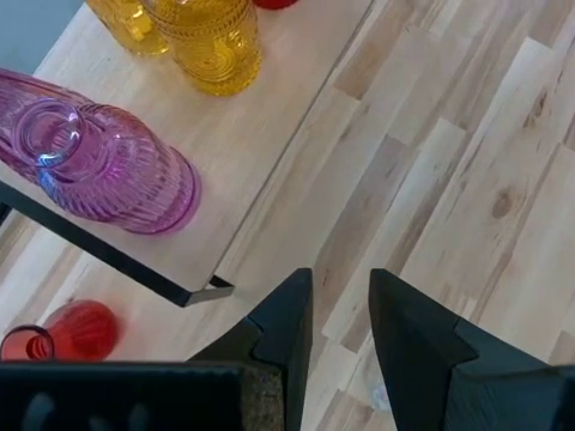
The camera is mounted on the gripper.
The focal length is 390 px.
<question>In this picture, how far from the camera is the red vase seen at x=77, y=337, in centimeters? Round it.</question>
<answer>34 cm from the camera.</answer>
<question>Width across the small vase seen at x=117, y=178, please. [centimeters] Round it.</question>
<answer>Something like 6 cm.</answer>
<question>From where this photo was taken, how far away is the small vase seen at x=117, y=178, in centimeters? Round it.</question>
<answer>It's about 19 cm away.</answer>
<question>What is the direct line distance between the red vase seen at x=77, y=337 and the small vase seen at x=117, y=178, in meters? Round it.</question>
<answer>Estimated: 0.23 m.</answer>
